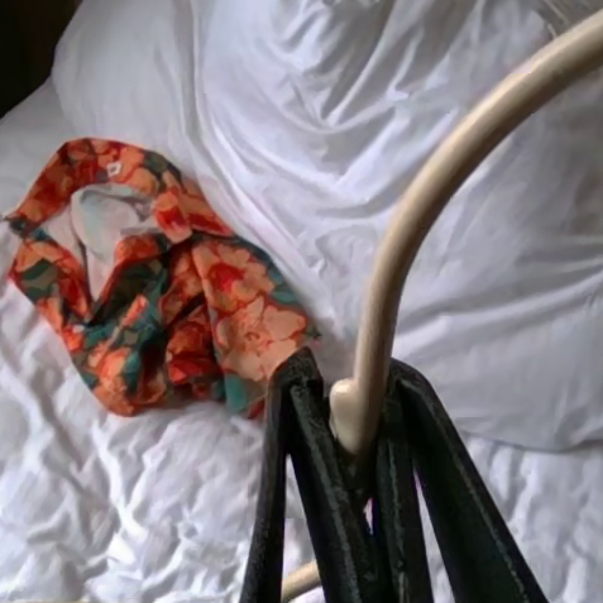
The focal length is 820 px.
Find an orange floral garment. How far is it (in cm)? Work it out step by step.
Position in the image: (190, 329)
Edges: (75, 366), (219, 220)
Span in the image = sqrt((219 - 75)**2 + (366 - 220)**2) = 205 px
Actual span ~ 22.8 cm
Depth = focal length * actual span / span in the image = 820 * 22.8 / 205 = 91.2 cm
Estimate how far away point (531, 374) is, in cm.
84.4
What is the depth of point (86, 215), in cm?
97.3
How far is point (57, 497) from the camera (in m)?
0.800
